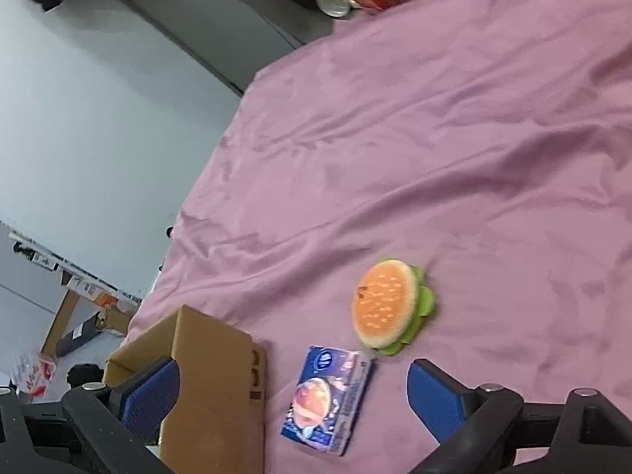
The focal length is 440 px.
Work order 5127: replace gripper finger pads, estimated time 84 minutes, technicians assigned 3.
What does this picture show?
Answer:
It shows a robot gripper over a pink cloth with a toy burger, a small blue package and an open cardboard box on it.
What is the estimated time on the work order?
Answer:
The estimated time is 84 minutes.
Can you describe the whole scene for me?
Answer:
A surface covered with a wrinkled pink cloth holds a toy hamburger, a small blue printed box and an open cardboard box. Two gripper fingers with blue pads reach in from the bottom of the picture. On the left there is a pale surface, with some assorted clutter in the background below it.
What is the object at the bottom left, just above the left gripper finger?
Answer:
An open cardboard box
Is the breadth of the object near (388, 306) smaller than 13 centimeters? Reply YES or NO.
Answer:
YES
